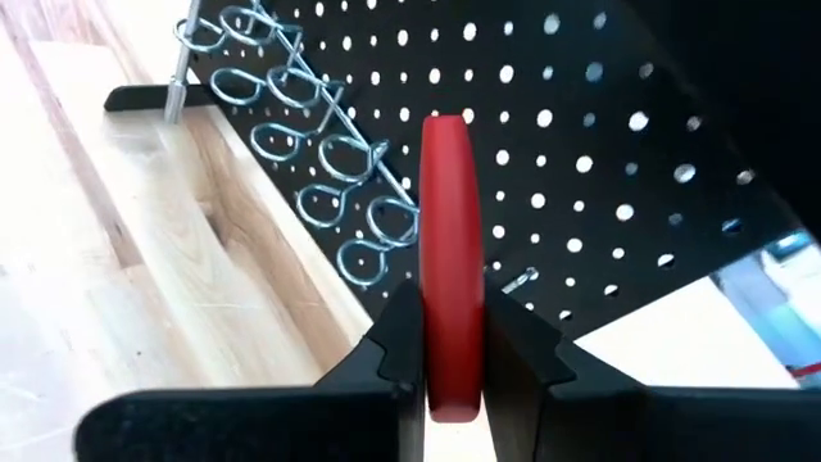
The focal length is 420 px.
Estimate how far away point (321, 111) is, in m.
0.238
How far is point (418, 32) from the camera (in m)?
0.192
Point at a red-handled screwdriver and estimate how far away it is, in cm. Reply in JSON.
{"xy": [448, 257], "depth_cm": 8.9}
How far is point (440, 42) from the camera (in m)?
0.188
